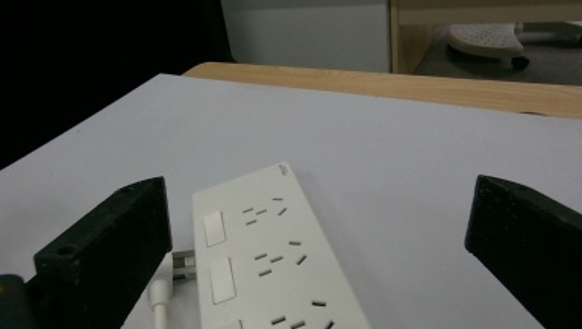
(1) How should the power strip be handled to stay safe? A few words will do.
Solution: Grip its sides, avoiding the sockets.
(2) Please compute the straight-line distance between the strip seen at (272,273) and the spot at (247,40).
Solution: 63.2 in
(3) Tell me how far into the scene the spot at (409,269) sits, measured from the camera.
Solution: 8.1 in
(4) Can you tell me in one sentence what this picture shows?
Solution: A white power strip with a USB-type plug and white cable at its side lies on a pale surface between two black gripper fingers, with a wooden edge and part of a wheeled chair base in the background.
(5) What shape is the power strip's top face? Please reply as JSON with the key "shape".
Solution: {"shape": "rectangular"}
